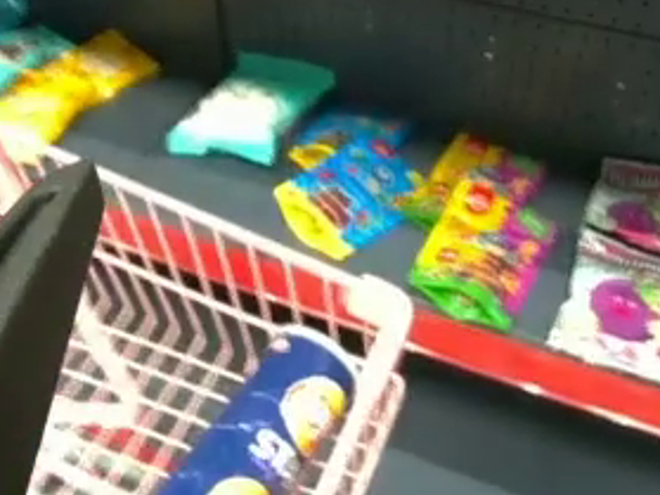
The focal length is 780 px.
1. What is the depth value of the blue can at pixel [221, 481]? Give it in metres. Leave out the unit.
0.448
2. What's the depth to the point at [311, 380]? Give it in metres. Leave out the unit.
0.484
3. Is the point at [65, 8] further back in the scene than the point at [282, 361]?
yes
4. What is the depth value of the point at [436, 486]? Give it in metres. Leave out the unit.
1.001
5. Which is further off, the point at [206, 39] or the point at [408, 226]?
point at [206, 39]
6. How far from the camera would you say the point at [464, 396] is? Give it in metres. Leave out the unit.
1.076
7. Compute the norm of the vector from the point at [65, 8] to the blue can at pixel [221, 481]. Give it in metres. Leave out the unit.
0.850
